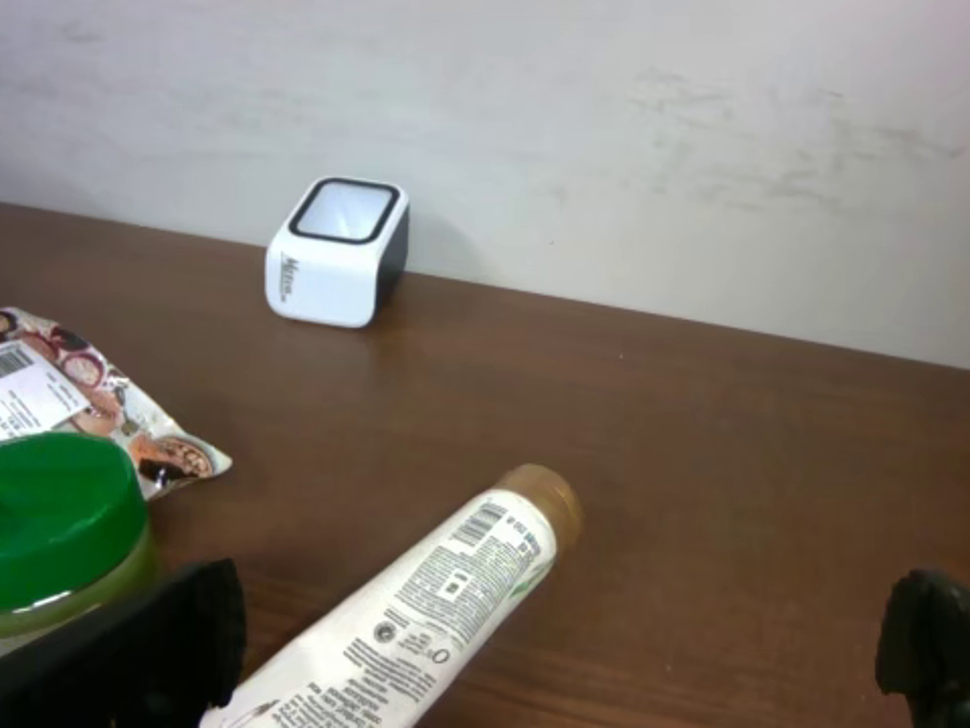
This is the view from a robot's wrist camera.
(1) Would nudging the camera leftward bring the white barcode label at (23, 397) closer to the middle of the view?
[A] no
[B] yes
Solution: B
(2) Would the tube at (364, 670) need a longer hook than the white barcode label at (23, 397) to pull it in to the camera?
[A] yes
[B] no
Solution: B
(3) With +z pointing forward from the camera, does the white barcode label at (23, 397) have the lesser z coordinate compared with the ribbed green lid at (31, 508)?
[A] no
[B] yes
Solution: A
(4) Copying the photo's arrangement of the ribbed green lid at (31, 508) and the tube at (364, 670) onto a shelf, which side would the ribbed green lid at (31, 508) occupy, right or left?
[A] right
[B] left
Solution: B
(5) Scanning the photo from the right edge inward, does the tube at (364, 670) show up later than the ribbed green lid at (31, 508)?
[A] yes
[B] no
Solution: B
